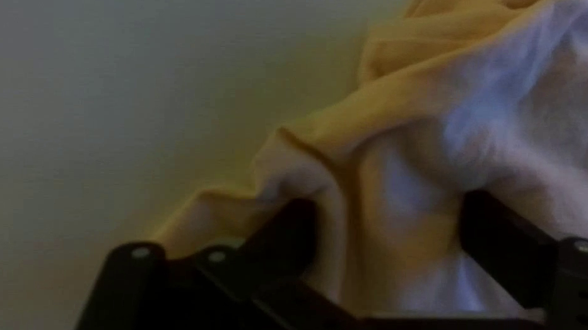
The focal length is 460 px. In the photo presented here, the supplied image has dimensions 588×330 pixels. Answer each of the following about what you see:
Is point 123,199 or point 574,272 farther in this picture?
point 123,199

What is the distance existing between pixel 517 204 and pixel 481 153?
0.024 m

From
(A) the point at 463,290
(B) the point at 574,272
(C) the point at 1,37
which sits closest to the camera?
(B) the point at 574,272

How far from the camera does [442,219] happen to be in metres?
0.154

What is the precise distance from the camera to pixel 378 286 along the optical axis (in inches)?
6.09

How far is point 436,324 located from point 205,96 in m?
0.094

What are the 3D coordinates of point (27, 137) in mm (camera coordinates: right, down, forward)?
(-80, -8, 140)

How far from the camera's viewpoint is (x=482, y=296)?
16.2cm

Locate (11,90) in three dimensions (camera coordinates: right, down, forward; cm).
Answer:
(-8.4, -2.2, 13.8)

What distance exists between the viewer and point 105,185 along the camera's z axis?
146 millimetres

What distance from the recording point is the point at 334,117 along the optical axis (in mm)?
142

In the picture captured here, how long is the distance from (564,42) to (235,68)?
0.109m

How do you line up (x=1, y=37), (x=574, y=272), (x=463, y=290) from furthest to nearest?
(x=463, y=290) → (x=1, y=37) → (x=574, y=272)

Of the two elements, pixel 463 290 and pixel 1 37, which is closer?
pixel 1 37

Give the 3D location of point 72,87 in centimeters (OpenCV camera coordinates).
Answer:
(-6.7, -2.3, 14.0)

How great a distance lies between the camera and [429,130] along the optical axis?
141 millimetres

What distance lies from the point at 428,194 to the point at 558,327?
2.76 inches

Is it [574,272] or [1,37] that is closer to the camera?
[574,272]

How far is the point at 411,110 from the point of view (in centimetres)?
13.8

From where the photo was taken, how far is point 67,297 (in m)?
0.149

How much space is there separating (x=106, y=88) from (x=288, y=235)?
71 mm

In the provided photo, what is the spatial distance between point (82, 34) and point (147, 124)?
1.28 inches

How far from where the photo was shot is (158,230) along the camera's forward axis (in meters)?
0.149
